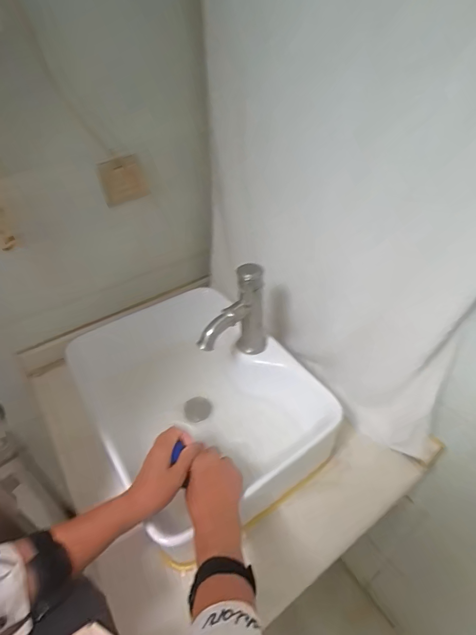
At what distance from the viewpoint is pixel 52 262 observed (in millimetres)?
755

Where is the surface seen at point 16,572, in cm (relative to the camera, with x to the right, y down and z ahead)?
(-21.4, 24.7, 34.6)

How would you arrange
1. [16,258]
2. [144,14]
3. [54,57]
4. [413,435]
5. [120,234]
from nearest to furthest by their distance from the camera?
[144,14] < [54,57] < [413,435] < [16,258] < [120,234]

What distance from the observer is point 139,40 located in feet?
1.513

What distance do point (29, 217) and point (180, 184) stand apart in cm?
28.7

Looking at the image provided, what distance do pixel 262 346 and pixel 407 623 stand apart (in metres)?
1.023

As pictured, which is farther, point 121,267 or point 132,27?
point 121,267

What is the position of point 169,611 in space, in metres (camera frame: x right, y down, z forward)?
(-0.096, 0.414, 0.506)

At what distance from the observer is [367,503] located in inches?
24.47

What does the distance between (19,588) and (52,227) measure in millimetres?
563

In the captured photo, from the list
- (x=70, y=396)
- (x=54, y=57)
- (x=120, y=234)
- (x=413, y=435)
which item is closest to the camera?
(x=54, y=57)

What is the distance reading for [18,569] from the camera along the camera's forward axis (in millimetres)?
348

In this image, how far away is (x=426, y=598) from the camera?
106.2 centimetres

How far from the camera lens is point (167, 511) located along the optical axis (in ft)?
1.872

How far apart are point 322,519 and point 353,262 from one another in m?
0.465

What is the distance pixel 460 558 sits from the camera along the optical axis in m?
1.048

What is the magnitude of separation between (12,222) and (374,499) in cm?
80.9

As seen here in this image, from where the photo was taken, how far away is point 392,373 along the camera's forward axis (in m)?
0.659

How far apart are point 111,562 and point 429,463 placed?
1.868 feet

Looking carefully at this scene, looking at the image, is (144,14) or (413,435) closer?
(144,14)

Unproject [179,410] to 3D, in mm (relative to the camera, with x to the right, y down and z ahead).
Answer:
(-121, 192, 742)

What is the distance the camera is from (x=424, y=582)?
1076mm

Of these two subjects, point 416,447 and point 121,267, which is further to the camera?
point 121,267
